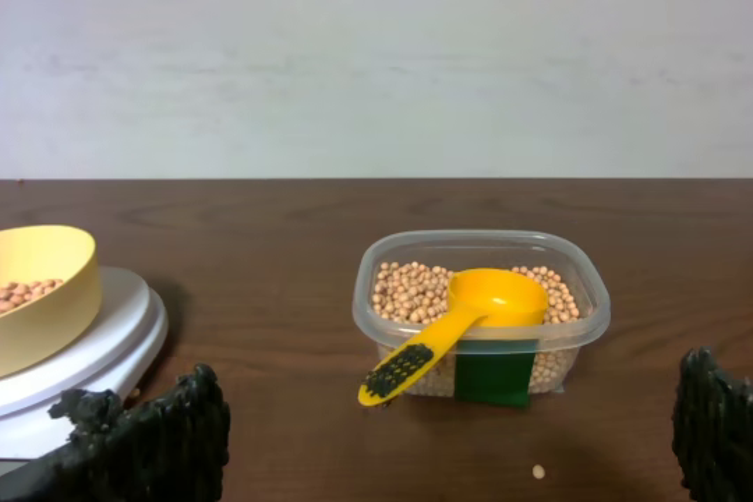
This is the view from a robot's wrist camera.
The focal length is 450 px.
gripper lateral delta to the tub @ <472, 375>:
Right: 1.9 centimeters
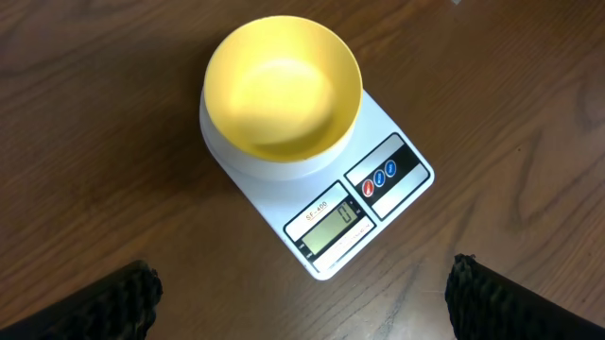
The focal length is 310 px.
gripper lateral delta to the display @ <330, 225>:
Right: 2.3 centimeters
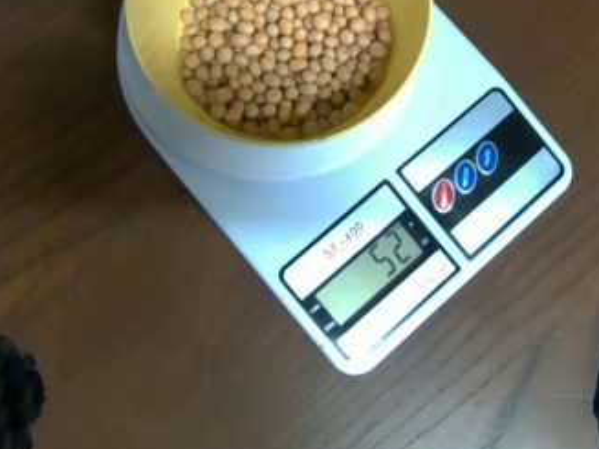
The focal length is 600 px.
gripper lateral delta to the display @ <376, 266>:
Right: 2.5 centimeters
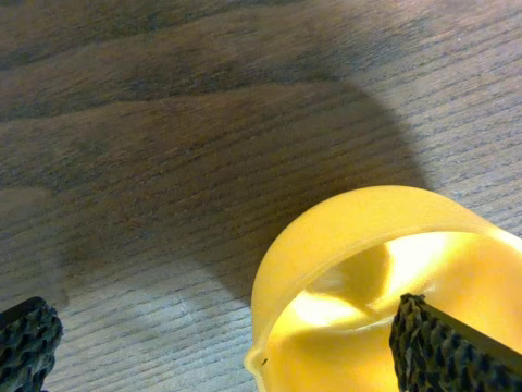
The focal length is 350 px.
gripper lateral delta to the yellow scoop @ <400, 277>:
Right: 5.0 centimeters
